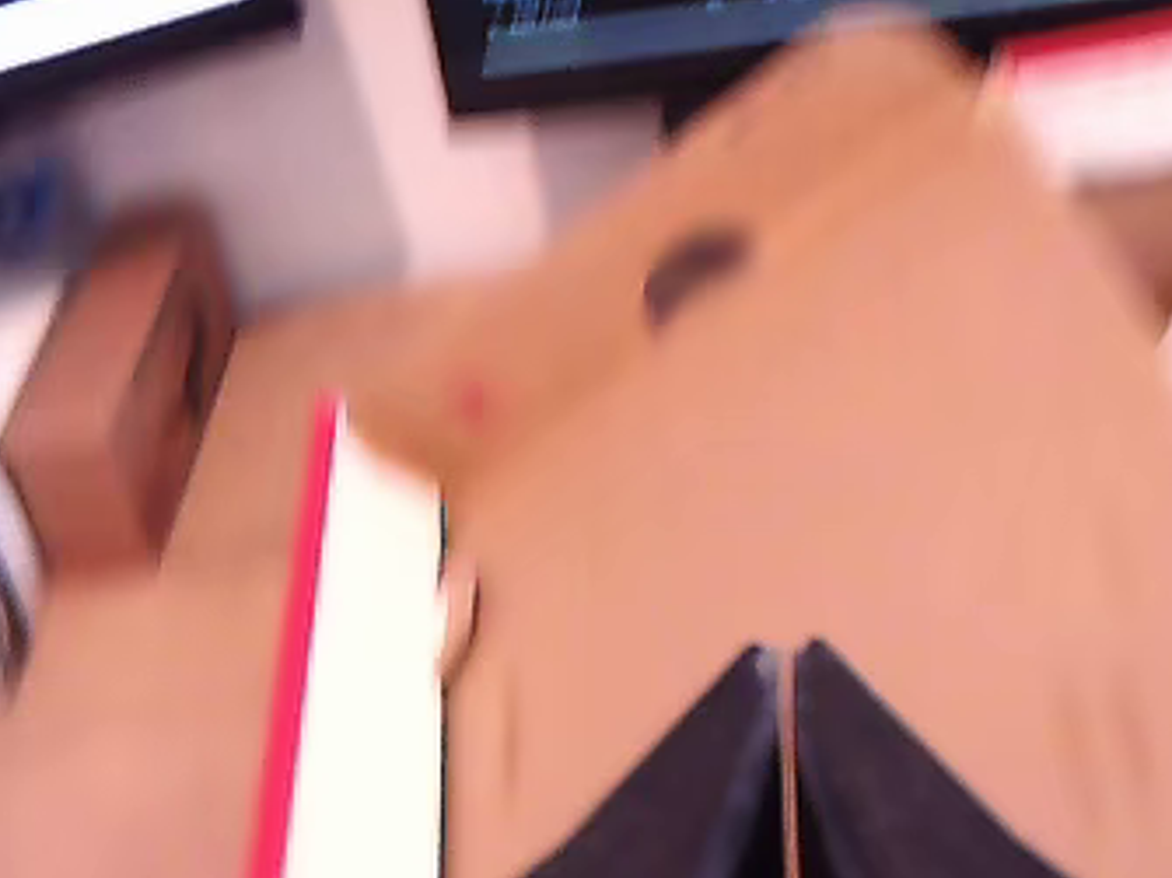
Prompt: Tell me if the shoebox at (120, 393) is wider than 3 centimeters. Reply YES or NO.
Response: YES.

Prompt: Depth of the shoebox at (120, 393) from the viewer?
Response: Approximately 18.3 inches.

